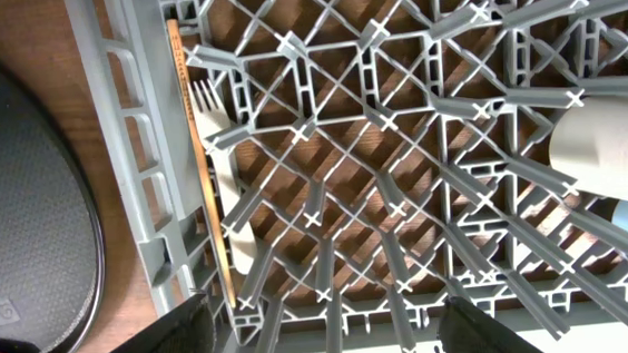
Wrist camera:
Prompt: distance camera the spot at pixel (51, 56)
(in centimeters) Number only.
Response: 30.7

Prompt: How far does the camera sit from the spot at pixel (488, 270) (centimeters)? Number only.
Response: 22.9

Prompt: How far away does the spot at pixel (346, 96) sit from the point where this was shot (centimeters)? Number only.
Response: 28.8

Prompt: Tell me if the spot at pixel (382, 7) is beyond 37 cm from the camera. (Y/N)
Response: N

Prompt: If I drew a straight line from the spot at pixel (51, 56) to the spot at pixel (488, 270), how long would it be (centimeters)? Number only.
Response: 37.6

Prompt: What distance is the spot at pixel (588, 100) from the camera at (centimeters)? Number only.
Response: 25.2

